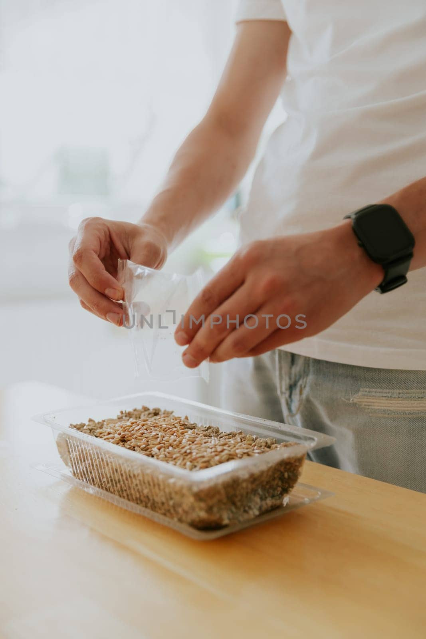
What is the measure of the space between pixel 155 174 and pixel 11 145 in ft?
2.49

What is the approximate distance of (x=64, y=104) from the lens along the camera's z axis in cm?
231

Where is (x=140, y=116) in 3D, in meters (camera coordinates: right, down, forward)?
(-0.32, -0.89, 2.62)

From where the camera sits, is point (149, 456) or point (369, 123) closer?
point (149, 456)

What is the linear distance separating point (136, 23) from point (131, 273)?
6.71 ft

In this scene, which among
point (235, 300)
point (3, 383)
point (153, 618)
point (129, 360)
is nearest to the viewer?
point (153, 618)

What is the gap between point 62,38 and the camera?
7.33 feet

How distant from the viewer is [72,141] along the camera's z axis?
7.78ft

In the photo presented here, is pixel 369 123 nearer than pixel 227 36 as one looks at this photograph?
Yes

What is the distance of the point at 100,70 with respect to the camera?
2398mm

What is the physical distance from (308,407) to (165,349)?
0.99 ft

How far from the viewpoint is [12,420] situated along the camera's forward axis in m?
1.08

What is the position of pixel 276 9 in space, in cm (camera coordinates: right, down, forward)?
(12, -57, 110)

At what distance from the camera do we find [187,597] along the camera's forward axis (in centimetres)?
50

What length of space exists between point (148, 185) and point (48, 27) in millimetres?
793

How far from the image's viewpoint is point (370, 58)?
2.98 feet

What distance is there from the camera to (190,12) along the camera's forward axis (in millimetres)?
2674

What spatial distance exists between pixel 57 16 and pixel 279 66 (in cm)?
140

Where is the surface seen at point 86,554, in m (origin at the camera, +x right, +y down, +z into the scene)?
(-0.12, 0.23, 0.58)

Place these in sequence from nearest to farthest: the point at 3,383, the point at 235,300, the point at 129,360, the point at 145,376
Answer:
the point at 235,300
the point at 145,376
the point at 3,383
the point at 129,360

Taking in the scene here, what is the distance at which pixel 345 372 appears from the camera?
0.92 metres

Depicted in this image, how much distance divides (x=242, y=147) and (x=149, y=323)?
553mm

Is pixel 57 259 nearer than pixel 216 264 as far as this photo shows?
Yes
